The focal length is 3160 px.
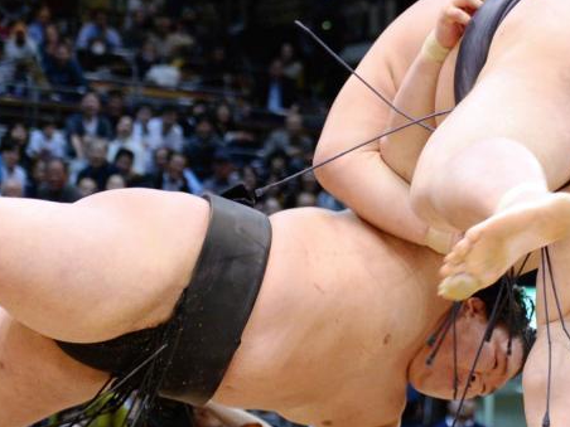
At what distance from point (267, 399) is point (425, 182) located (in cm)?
82

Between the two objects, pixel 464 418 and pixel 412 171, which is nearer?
pixel 412 171

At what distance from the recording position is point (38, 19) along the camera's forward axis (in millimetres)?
22942

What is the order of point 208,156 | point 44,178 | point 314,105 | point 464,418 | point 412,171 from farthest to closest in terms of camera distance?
point 314,105
point 208,156
point 44,178
point 464,418
point 412,171

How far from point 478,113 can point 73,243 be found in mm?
591

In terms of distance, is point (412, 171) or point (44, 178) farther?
point (44, 178)

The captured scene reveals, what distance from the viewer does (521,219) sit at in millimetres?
3315

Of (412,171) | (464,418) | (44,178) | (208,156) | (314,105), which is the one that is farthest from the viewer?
(314,105)

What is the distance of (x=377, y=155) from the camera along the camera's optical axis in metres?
4.63

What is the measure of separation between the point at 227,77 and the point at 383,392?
781 inches

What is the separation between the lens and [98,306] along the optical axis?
4162 millimetres

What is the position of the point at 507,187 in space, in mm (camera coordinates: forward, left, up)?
(3520, -247, 29)

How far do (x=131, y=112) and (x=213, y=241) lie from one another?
15596mm

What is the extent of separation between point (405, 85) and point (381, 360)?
0.40 meters

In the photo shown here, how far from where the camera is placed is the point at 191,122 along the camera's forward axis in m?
20.5

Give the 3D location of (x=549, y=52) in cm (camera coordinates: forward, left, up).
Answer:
(401, -33, 20)

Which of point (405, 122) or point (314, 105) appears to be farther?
point (314, 105)

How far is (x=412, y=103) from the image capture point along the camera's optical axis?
4.54 m

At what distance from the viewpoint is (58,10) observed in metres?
24.6

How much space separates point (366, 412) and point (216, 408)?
1667mm

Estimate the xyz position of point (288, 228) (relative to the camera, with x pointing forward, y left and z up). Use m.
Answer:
(4.49, 0.00, -0.02)

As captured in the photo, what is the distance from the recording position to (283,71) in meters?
24.5

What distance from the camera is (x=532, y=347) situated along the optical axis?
4.37 metres
